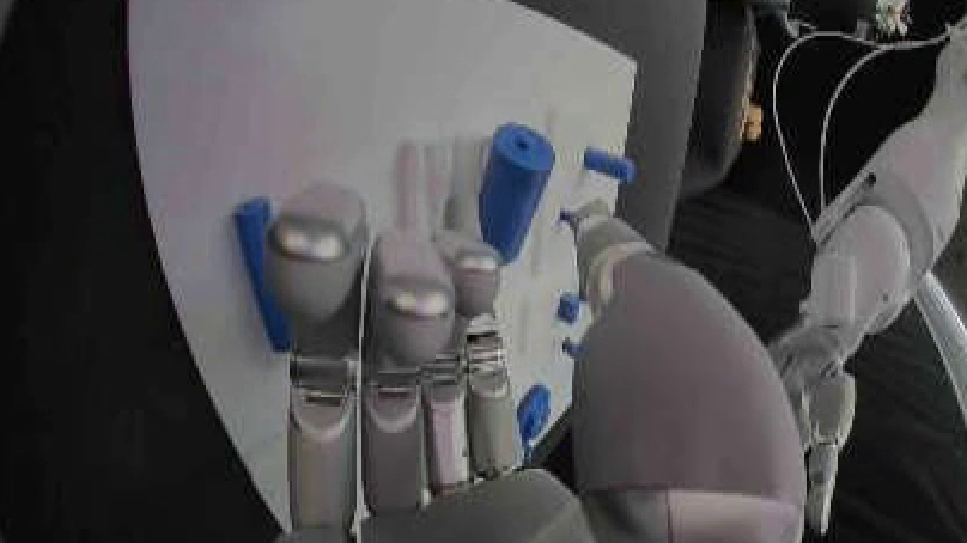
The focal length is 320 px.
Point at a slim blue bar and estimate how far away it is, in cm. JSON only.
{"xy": [254, 216], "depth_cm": 8.7}
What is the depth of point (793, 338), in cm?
24.2
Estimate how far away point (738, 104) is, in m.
1.113
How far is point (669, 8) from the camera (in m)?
0.340
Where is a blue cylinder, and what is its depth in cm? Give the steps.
Pixel: (520, 159)
Endpoints: (483, 183), (537, 201)
Apparent size = sqrt((537 - 483)^2 + (201 - 183)^2) = 57 px
Actual size ≈ 3.1 cm
Depth = focal length * actual size / apparent size = 320 * 3.1 / 57 = 17.4 cm
